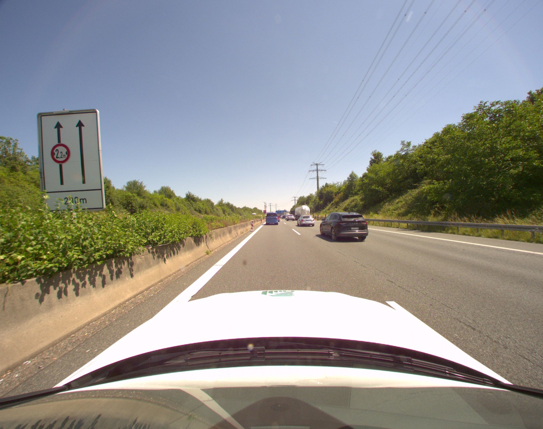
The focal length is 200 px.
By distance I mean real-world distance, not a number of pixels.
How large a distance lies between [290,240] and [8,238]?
10392mm

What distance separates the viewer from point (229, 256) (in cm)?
734

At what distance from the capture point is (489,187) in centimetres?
1584

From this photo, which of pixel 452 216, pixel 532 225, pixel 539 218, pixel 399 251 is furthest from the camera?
pixel 452 216

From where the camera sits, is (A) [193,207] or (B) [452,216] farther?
(A) [193,207]

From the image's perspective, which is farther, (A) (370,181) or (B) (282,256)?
(A) (370,181)

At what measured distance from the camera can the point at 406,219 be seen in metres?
22.7

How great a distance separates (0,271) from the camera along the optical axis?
2.30 meters

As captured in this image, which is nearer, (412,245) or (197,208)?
(412,245)

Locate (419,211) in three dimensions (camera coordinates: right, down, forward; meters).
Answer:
(16.15, -0.23, 22.84)

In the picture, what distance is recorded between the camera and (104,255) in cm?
329

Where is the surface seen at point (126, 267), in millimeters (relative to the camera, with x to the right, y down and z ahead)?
(-2849, 1027, 3894)

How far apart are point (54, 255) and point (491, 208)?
2384cm

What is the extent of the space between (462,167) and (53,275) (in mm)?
22182

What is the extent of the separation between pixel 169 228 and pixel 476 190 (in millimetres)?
21014

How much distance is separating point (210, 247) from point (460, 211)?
21616 millimetres

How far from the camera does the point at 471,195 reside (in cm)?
1652

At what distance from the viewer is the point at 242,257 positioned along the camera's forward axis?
281 inches

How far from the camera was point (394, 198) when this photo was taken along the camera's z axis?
32.2m

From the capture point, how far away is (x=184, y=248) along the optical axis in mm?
6385

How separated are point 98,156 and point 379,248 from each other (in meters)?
9.46

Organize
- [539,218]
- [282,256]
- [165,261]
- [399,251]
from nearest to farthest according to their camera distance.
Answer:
[165,261]
[282,256]
[399,251]
[539,218]

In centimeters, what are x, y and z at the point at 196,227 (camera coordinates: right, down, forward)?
(-293, 51, 754)
